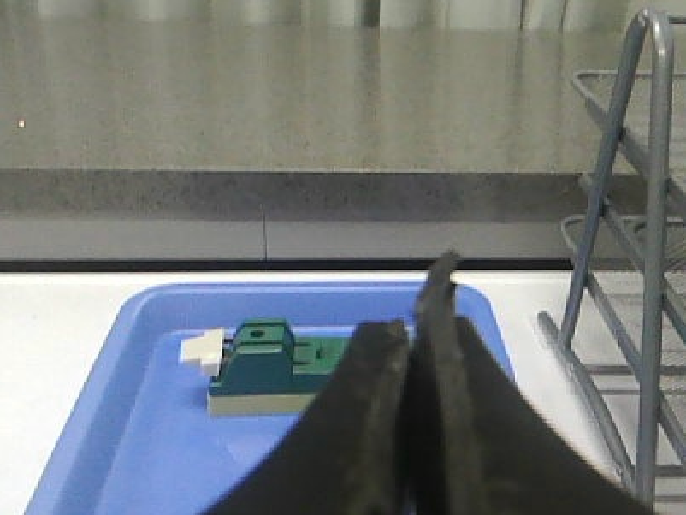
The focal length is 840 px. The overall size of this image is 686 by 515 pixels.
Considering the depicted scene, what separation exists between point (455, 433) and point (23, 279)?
675 millimetres

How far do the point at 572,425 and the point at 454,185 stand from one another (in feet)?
0.737

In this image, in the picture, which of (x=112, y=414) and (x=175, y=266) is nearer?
(x=112, y=414)

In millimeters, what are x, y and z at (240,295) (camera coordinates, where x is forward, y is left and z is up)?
(628, 75, -27)

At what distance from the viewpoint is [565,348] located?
58.5 cm

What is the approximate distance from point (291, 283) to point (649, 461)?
0.295 metres

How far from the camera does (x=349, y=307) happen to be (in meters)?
0.633

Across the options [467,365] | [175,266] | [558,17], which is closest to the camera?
[467,365]

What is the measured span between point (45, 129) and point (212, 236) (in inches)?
7.36

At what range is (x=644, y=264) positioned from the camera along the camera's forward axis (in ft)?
1.387

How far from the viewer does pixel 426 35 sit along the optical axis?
116.6 cm

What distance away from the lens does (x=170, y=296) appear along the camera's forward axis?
62.6 centimetres

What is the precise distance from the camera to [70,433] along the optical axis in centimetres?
49.0

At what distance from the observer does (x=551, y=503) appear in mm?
73

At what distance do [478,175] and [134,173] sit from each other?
274 mm

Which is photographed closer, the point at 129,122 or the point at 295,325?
the point at 295,325

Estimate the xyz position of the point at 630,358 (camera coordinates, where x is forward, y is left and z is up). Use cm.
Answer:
(47.0, -16.2, -5.7)

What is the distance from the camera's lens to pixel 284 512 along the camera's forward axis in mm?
75

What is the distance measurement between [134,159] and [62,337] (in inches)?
6.00

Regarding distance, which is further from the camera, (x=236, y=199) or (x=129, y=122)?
(x=129, y=122)

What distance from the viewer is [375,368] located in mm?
106

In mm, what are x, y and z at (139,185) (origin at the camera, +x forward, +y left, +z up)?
(679, 161, 58)

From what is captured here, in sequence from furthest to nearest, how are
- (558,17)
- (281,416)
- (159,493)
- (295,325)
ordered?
(558,17) → (295,325) → (281,416) → (159,493)
